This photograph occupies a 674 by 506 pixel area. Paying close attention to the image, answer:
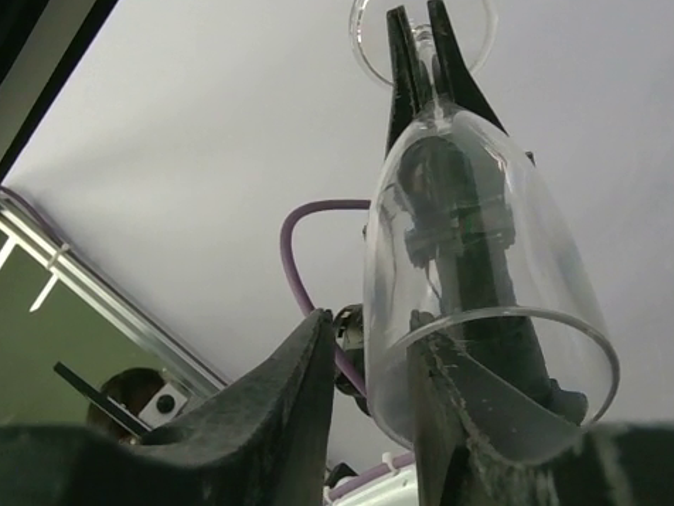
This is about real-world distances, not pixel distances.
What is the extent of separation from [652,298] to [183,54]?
1.975 ft

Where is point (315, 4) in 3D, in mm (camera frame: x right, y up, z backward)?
(-23, 273, -673)

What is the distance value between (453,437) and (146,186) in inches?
29.54

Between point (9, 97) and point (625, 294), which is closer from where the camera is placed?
point (625, 294)

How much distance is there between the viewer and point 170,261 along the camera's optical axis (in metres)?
0.788

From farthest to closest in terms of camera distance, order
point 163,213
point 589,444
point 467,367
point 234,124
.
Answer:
1. point 163,213
2. point 234,124
3. point 467,367
4. point 589,444

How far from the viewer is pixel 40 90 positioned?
2.331 metres

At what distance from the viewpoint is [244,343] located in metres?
0.791

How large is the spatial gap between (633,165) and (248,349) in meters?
0.505

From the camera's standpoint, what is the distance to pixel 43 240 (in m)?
0.788

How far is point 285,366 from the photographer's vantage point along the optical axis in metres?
0.104

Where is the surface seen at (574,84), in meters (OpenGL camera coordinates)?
(0.250, 0.177, -0.627)

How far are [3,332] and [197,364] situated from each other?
2378 mm

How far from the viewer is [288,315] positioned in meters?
0.767

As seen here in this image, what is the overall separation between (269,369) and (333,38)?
0.628 m

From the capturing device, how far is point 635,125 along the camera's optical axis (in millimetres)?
622

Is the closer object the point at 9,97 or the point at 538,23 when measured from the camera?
the point at 538,23

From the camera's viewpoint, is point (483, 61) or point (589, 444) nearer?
point (589, 444)

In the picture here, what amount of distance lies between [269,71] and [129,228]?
0.271m

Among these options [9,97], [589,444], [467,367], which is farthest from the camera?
[9,97]

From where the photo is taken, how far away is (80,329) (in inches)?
106.60

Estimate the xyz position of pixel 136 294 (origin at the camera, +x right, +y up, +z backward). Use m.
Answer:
(-0.259, -0.053, -0.811)

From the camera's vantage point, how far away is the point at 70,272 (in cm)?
79.0
